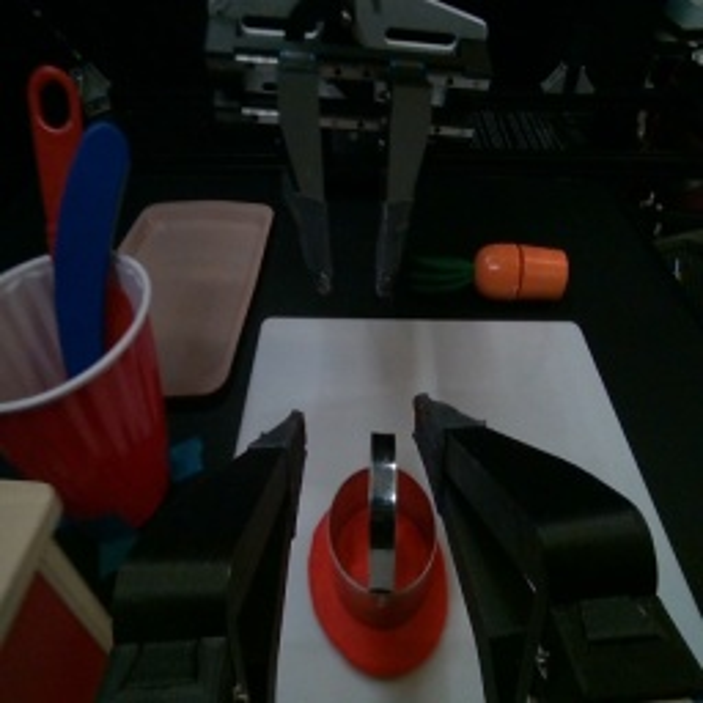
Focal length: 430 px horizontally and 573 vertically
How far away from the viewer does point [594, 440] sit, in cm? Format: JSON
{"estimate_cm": 28.8}

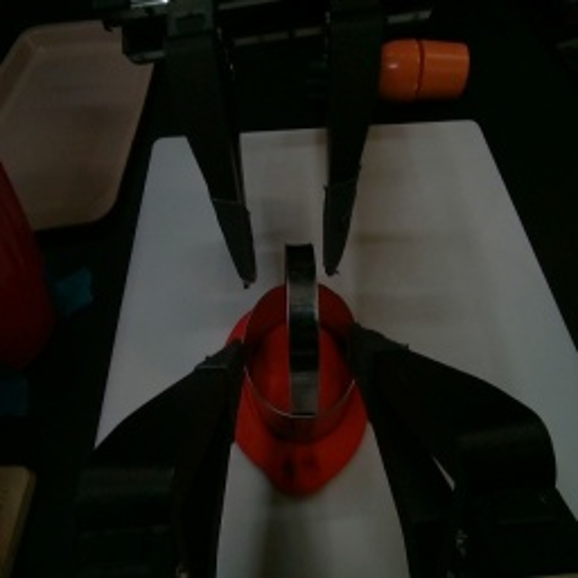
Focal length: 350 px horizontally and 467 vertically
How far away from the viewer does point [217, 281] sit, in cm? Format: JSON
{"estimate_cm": 22.0}

